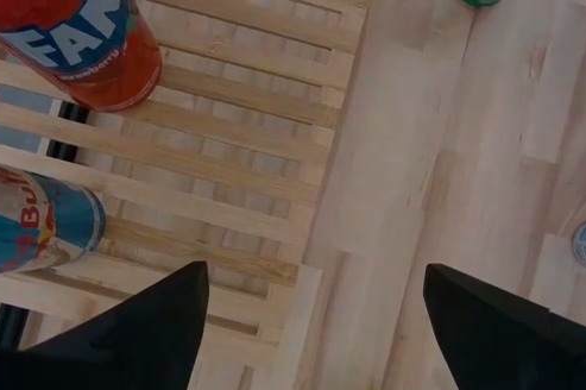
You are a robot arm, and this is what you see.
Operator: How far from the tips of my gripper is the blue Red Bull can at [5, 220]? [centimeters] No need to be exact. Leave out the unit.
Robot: 13
